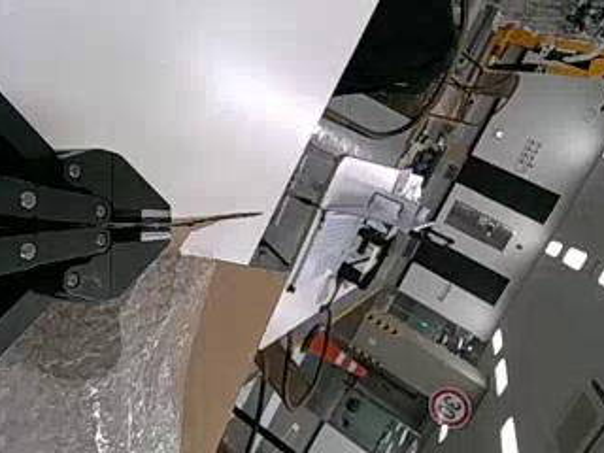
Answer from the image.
[request] Compare the surface at [99, 119] with the surface at [321, 268]: which one is closer to the camera?
[reply] The surface at [99, 119]
[request] So how far away from us is the surface at [586, 367] in this picture? Answer in meters.
[reply] 3.99 m
[request] Compare the surface at [233, 87] with the surface at [487, 268]: which one is closer to the camera?
[reply] The surface at [233, 87]
